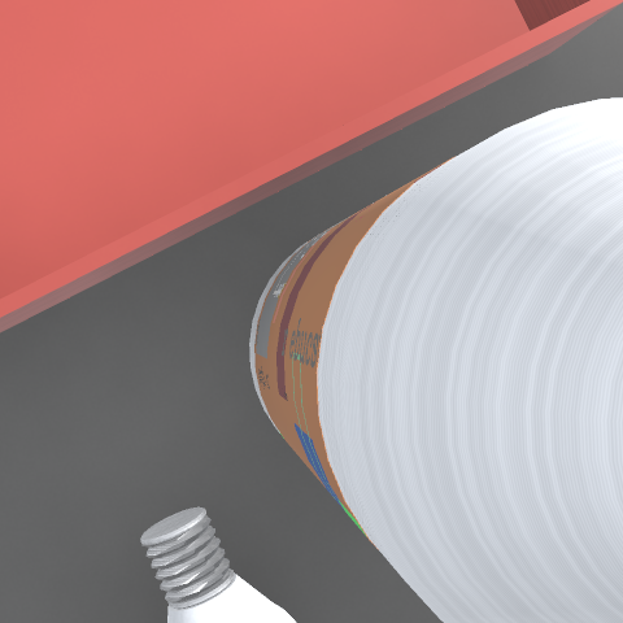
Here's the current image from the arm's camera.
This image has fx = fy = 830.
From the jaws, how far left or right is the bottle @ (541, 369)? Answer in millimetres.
Roughly 30 mm right.

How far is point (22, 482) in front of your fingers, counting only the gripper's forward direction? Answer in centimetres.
Something like 6.8 cm.

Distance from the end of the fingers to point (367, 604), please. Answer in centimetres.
My estimate: 9.3 cm.

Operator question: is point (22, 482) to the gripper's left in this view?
yes

